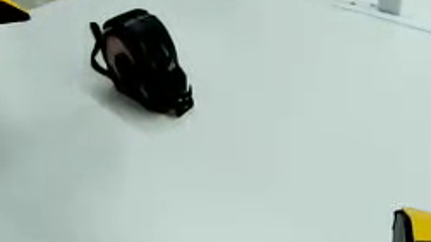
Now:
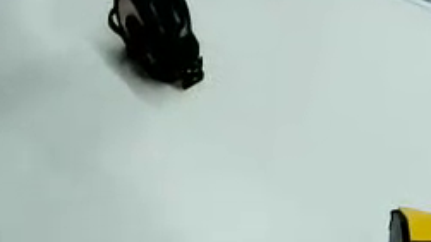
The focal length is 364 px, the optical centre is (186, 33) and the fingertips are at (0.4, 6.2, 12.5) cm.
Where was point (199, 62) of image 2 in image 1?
[188, 92]
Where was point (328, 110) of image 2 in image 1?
[312, 120]
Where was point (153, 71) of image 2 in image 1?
[148, 103]
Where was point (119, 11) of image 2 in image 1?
[107, 52]
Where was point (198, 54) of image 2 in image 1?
[186, 84]
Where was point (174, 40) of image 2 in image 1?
[164, 73]
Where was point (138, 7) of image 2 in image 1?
[128, 46]
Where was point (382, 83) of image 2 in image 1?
[355, 89]
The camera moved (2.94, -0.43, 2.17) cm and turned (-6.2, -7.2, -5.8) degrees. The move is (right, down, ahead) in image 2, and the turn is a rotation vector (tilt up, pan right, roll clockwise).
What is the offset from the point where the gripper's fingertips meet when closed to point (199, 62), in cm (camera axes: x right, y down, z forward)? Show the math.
Same point in image 1: (188, 92)
Lens distortion: small
With the camera's turn undone = (188, 92) rotated by (6.2, 7.2, 5.8) degrees = (230, 55)
Shift in x = 230 - 199 = 31 px
Pixels from centre = 230 - 186 = 44 px
Depth = (focal length * move right - pixels from centre * move ahead) / shift = (364 * 2.94 - 44 * 2.17) / 31 = (1070.16 - 95.48) / 31 = 974.68 / 31 = 31.4 cm
Right of the camera = (x - centre x) * depth / focal length = (199 - 186) * 31.4 / 364 = 1.1 cm
Down from the camera = (y - centre y) * depth / focal length = (62 - 33) * 31.4 / 364 = 2.5 cm
Offset = (right, down, depth) - fingertips = (1.1, 2.5, 31.4) - (0.4, 6.2, 12.5) = (0.7, -3.7, 18.9) cm
If I closed now, would that point be between the fingertips? no
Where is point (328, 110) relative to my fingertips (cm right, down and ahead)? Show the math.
Same point in image 1: (312, 120)
Lens distortion: significant, but it mostly cancels in the depth
With the camera's turn undone = (312, 120) rotated by (6.2, 7.2, 5.8) degrees = (354, 98)
Shift in x = 354 - 328 = 26 px
Pixels from centre = 354 - 186 = 168 px
Depth = (focal length * move right - pixels from centre * move ahead) / shift = (364 * 2.94 - 168 * 2.17) / 26 = (1070.16 - 364.56) / 26 = 705.6 / 26 = 27.1 cm
Right of the camera: about 11.4 cm
Down from the camera: about 6.1 cm
Offset = (right, down, depth) - fingertips = (11.4, 6.1, 27.1) - (0.4, 6.2, 12.5) = (11.0, -0.1, 14.6) cm
If I closed now, would that point be between the fingertips? no
